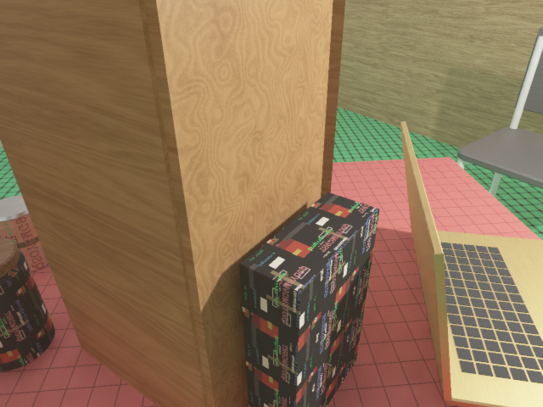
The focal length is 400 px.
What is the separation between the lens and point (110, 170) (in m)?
0.287

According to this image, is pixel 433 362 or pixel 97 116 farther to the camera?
pixel 433 362

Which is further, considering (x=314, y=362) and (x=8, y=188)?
(x=8, y=188)

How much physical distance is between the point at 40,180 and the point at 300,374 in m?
0.290

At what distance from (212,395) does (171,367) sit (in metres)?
0.048

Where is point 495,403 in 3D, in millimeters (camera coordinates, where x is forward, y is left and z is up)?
(444, -249, -222)

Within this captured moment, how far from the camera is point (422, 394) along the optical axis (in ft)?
1.531

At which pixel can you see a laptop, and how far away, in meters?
(478,306), 0.566 meters

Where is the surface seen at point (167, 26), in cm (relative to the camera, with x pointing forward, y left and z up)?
(20.8, 5.4, 9.2)

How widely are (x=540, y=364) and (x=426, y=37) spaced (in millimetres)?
2524

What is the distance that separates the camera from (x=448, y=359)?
1.368 ft

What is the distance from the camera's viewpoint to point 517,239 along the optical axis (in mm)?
700

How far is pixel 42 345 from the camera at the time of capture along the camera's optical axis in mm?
512

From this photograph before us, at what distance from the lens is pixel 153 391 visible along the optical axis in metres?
0.444

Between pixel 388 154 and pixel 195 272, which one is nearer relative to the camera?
pixel 195 272

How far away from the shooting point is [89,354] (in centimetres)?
51.7

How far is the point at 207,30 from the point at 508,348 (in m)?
0.518

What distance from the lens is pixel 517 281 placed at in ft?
1.998

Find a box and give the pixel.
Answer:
[307, 303]
